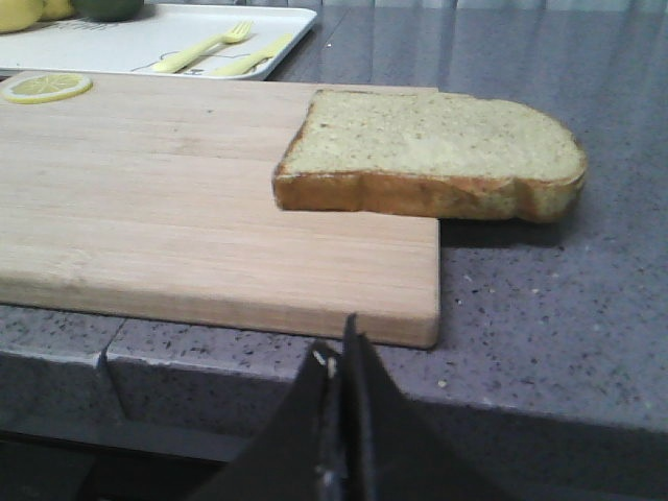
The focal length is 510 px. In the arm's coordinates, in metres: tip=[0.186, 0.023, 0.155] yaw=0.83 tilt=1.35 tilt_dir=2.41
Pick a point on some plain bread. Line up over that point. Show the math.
Plain bread: pixel (438, 151)
Where the gripper would land: (350, 496)
Offset right in the picture ≈ 0.048 m
Offset up in the picture ≈ 0.148 m
Picture right, in the arm's axes = (cos(yaw), sin(yaw)) = (cos(0.83), sin(0.83)) = (0.675, 0.738)
Picture up, in the arm's axes = (-sin(yaw), cos(yaw)) = (-0.738, 0.675)
Move = offset right × picture right + offset up × picture up = 0.048 × (0.675, 0.738) + 0.148 × (-0.738, 0.675) = (-0.077, 0.135) m
Goal = tip + move = (0.186, 0.023) + (-0.077, 0.135) = (0.109, 0.158) m
Length of the move = √((-0.077)² + 0.135²) = 0.155 m
Lined up already (within 0.02 m)? 0.155 ≥ 0.02, so no
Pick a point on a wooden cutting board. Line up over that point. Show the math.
Wooden cutting board: pixel (189, 209)
Where the gripper would land: (350, 496)
Offset right in the picture ≈ -0.070 m
Offset up in the picture ≈ 0.127 m
Picture right, in the arm's axes = (cos(yaw), sin(yaw)) = (cos(0.83), sin(0.83)) = (0.675, 0.738)
Picture up, in the arm's axes = (-sin(yaw), cos(yaw)) = (-0.738, 0.675)
Move = offset right × picture right + offset up × picture up = -0.070 × (0.675, 0.738) + 0.127 × (-0.738, 0.675) = (-0.141, 0.034) m
Goal = tip + move = (0.186, 0.023) + (-0.141, 0.034) = (0.045, 0.057) m
Length of the move = √((-0.141)² + 0.034²) = 0.145 m
Lined up already (within 0.02 m)? 0.145 ≥ 0.02, so no
